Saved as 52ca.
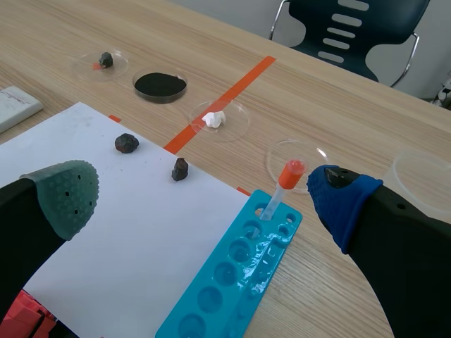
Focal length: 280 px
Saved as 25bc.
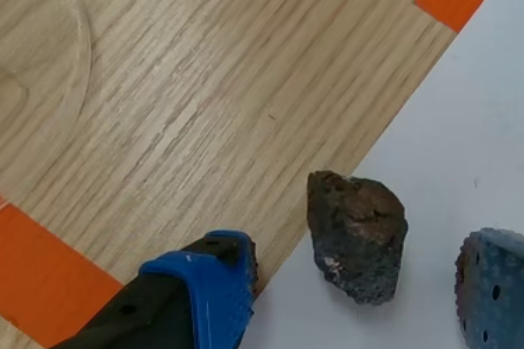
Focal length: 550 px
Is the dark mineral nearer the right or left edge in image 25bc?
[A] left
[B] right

B

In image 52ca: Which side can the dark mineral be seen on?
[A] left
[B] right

A

